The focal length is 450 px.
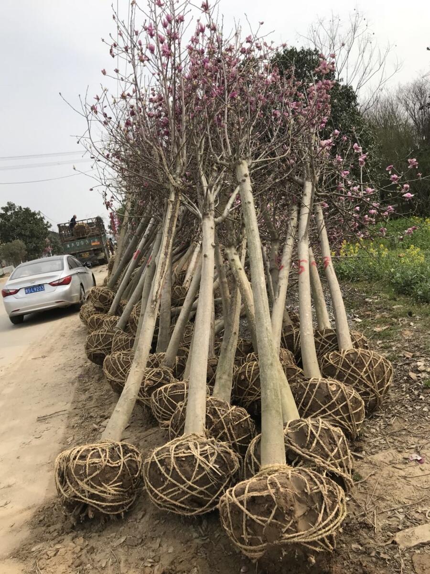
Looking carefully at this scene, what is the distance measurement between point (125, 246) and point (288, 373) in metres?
5.87

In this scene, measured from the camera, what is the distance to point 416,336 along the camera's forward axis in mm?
4785

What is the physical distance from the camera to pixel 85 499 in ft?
9.18

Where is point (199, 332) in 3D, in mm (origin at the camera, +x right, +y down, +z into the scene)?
(-120, 350, 3463)

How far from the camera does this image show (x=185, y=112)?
441 cm

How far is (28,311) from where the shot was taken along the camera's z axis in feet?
35.8

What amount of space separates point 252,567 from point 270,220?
11.9 feet

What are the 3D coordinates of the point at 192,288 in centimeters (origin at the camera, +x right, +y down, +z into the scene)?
(-23, 2, 466)

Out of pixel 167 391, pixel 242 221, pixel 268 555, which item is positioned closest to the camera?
pixel 268 555

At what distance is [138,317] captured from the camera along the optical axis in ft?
20.7

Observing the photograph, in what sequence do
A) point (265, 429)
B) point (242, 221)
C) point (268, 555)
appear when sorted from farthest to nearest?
point (242, 221) > point (265, 429) > point (268, 555)

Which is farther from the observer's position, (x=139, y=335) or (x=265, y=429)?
(x=139, y=335)

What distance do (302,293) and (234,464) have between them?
1.94 m

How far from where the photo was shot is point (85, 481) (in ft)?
9.22

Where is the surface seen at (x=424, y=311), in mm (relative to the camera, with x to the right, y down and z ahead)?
(2533, 297, 5406)

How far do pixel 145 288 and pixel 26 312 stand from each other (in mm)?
6570

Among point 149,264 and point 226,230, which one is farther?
point 149,264

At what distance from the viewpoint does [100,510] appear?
9.23 feet

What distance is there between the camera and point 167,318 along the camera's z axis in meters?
5.23

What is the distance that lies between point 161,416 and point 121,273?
533 cm

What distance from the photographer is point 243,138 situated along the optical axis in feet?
13.4

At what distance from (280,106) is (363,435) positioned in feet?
11.6

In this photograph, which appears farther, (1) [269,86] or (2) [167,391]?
(1) [269,86]
